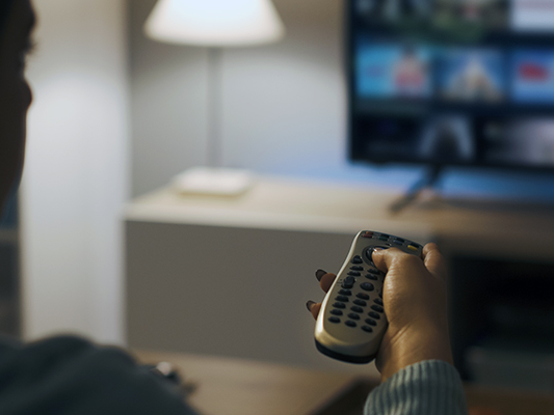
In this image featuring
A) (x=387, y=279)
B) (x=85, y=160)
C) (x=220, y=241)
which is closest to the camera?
(x=387, y=279)

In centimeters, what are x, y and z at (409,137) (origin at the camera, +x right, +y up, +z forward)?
(30, 16, 256)

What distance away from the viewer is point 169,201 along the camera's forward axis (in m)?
2.56

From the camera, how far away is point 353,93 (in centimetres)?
256

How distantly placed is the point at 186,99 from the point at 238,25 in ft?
1.74

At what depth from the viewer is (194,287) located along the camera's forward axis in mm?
2456

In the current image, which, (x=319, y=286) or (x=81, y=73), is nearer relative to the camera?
(x=319, y=286)

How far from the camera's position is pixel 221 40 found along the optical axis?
247 cm

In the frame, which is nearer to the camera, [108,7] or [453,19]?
[453,19]

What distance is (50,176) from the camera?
2677 mm

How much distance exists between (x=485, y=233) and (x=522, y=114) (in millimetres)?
319

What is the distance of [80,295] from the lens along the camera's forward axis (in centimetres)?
293

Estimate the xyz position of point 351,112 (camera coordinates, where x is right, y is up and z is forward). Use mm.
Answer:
(169, 216, 2572)

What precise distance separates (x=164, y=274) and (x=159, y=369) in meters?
1.15

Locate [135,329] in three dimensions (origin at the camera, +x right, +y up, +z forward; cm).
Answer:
(-32, -28, 254)

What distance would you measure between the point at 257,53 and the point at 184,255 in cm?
67

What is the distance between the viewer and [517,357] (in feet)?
7.80

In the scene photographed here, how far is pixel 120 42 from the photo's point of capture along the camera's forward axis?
296 cm

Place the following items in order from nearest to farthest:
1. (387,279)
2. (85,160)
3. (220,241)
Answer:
(387,279) → (220,241) → (85,160)

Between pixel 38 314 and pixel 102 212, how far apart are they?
0.37 m

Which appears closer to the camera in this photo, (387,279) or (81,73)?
(387,279)

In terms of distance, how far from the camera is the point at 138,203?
253cm

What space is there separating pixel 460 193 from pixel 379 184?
0.69 ft
